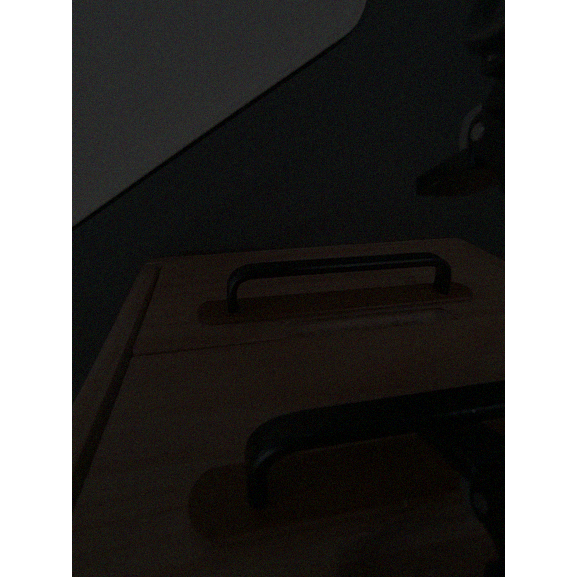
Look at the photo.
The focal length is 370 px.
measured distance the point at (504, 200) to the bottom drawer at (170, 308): 0.377 meters
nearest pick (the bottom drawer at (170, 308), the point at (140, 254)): the bottom drawer at (170, 308)
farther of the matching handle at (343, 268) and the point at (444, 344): the matching handle at (343, 268)
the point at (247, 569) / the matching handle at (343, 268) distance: 0.190 meters
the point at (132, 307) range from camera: 0.284 meters
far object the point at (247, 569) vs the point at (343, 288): the point at (343, 288)
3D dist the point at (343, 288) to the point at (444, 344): 0.092 meters
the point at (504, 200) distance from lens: 0.415 meters
